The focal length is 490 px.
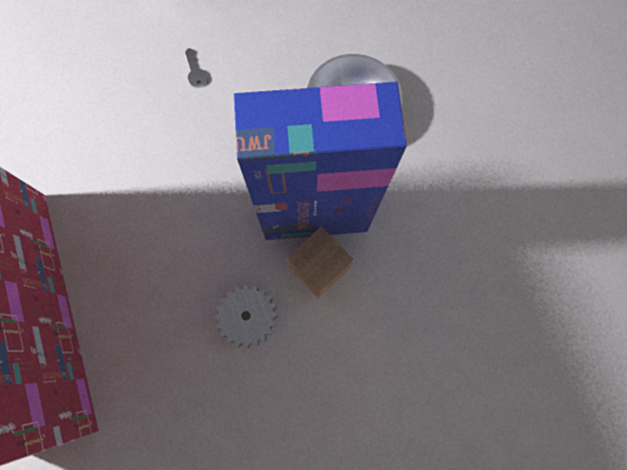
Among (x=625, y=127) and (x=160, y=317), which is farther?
(x=625, y=127)

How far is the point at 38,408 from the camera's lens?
31.2 centimetres

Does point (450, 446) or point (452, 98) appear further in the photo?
point (452, 98)

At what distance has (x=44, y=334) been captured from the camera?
0.350m

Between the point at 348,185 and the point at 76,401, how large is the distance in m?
0.258

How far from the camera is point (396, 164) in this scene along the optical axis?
0.276 m

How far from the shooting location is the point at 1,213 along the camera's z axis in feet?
1.137

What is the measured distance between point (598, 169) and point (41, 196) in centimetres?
49.5

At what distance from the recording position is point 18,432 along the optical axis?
28.4 centimetres

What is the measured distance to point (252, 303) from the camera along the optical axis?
0.396 meters

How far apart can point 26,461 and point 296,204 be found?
291mm

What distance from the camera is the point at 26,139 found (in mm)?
444

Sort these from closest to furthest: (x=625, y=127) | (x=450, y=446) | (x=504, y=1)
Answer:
1. (x=450, y=446)
2. (x=625, y=127)
3. (x=504, y=1)

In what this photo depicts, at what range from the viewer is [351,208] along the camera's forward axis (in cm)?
35.1

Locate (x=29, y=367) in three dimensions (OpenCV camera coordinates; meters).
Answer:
(-0.185, 0.086, 0.318)

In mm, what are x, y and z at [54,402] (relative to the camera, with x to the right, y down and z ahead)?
(-177, 115, 332)

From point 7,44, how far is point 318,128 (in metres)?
0.387

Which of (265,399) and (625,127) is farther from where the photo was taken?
(625,127)

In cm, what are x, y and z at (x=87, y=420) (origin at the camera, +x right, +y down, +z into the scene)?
(-17.1, 14.1, 37.0)

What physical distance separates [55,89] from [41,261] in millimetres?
176

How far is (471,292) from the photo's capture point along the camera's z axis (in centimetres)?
41.3

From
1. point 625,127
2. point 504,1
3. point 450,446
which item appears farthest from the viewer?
point 504,1

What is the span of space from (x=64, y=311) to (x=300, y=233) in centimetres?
20.0
